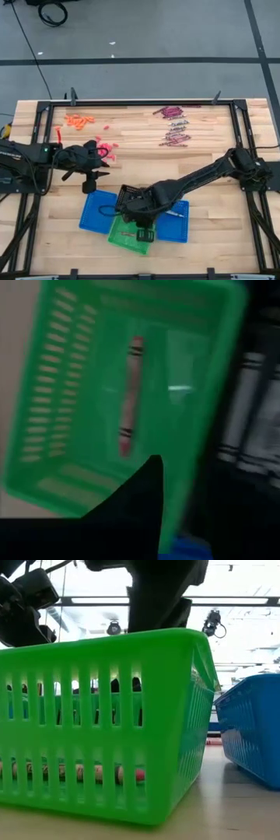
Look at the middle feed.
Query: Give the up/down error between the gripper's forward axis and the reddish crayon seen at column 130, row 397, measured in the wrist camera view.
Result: Offset is 0.6 centimeters up.
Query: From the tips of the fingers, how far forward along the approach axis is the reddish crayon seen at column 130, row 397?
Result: About 8.8 centimeters, forward only.
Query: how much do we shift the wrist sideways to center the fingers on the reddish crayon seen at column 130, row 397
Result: For the reddish crayon seen at column 130, row 397: 2.9 centimeters to the left.
